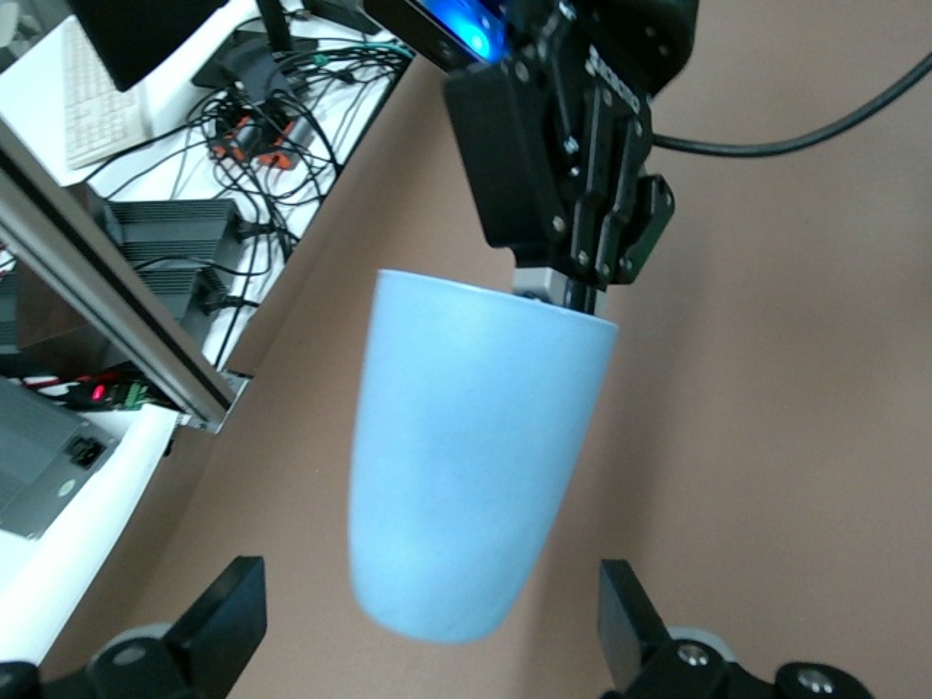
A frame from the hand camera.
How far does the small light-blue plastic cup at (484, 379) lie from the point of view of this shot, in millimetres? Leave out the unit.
193

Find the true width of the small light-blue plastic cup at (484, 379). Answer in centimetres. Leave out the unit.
8.5

